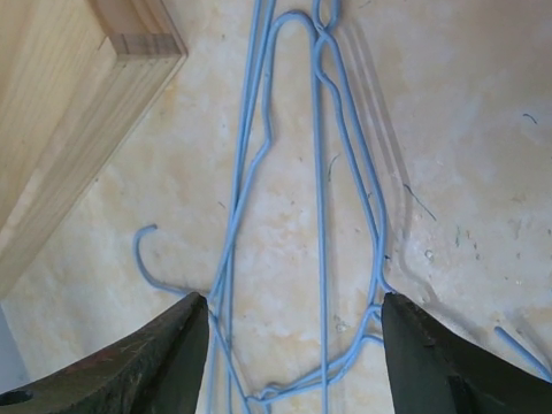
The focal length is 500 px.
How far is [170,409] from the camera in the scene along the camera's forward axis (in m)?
0.106

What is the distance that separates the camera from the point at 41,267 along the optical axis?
2.014 feet

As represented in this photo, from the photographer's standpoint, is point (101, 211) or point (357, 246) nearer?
point (357, 246)

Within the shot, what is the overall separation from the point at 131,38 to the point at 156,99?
2.52 inches

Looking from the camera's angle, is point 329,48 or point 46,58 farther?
point 46,58

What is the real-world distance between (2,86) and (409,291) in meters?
0.476

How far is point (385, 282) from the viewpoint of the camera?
0.269m

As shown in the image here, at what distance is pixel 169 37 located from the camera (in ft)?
1.093

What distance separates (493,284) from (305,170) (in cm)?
12.3

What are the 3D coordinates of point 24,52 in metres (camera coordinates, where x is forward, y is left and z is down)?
(0.482, 0.231, -0.142)

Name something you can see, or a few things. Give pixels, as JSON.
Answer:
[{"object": "tangled blue hangers", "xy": [326, 242]}]

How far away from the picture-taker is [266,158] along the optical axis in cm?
31.2

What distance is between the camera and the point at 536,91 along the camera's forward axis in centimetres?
19.8

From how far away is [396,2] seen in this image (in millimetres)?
231

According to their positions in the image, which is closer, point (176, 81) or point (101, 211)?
point (176, 81)

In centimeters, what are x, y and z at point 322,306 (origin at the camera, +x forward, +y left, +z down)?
(30.7, -2.9, 6.2)

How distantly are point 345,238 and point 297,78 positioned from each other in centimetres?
9.4

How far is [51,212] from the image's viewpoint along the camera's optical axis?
19.23 inches
